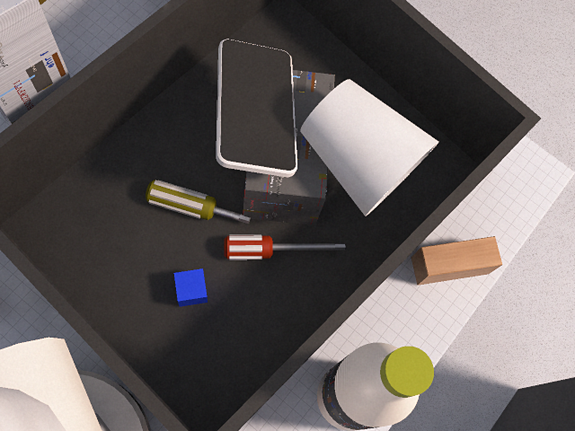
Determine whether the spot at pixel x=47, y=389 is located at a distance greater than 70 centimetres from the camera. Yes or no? No.
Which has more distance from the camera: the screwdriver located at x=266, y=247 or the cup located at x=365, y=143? screwdriver
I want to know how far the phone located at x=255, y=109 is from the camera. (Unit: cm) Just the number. 62.7
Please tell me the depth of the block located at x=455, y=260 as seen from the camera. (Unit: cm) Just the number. 67.3
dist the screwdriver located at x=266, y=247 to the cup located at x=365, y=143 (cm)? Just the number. 15.2
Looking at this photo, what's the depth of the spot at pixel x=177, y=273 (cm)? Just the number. 66.0
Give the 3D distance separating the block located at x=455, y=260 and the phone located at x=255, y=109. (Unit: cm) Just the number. 22.9
